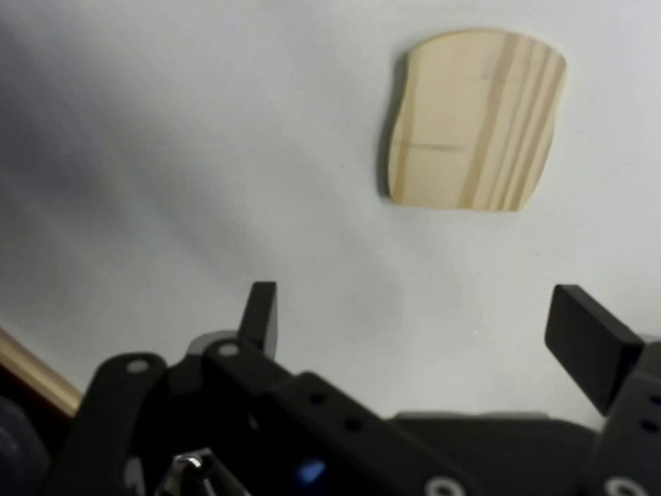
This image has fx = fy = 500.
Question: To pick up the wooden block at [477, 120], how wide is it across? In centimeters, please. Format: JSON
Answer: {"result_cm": 6.8}

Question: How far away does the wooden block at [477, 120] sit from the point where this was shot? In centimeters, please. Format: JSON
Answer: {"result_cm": 20.2}

